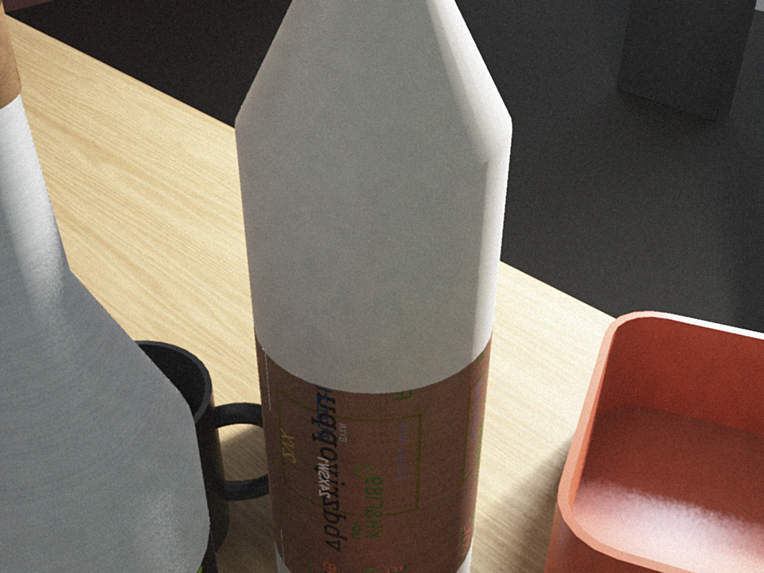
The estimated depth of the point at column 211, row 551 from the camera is 26.1 cm.
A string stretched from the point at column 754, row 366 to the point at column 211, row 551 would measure 32.8 cm.
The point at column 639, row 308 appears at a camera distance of 182.7 cm.
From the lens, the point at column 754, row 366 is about 47.7 cm away.
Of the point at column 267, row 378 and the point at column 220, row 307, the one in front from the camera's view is the point at column 267, row 378.
